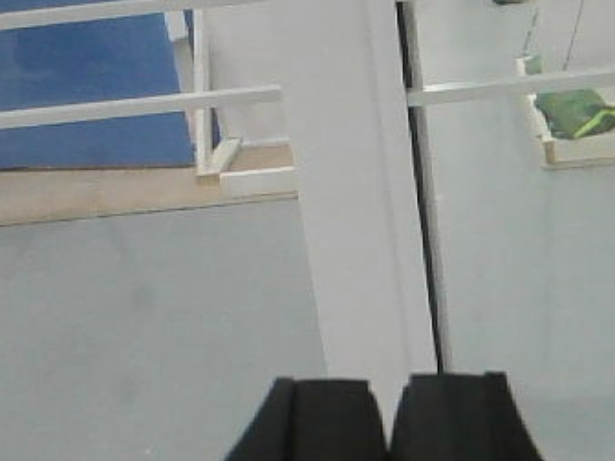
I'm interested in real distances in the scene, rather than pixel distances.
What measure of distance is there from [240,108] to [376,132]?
0.100 meters

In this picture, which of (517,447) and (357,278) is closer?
(517,447)

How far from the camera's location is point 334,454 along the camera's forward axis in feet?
0.317

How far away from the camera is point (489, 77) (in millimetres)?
551

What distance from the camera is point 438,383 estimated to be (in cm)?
10.4

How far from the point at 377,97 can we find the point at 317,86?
0.037m

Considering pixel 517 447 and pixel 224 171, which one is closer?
pixel 517 447

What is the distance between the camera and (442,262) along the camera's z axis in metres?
0.606

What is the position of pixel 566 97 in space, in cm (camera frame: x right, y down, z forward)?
(16.2, -8.3, 55.2)

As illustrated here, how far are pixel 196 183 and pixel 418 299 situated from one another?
0.580 ft

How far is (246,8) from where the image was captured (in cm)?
58.0

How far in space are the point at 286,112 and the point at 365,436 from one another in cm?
48.1

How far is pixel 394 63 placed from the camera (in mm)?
541

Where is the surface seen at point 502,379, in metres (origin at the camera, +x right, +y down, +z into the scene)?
(0.023, 0.018, 0.106)

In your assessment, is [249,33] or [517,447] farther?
[249,33]

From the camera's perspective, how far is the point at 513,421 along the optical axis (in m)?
0.102

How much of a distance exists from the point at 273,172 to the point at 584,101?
207mm

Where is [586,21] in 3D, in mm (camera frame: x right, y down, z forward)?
(167, -126, 529)

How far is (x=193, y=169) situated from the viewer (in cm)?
64.4

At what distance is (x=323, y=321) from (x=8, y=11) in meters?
0.290

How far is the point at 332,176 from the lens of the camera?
571 millimetres
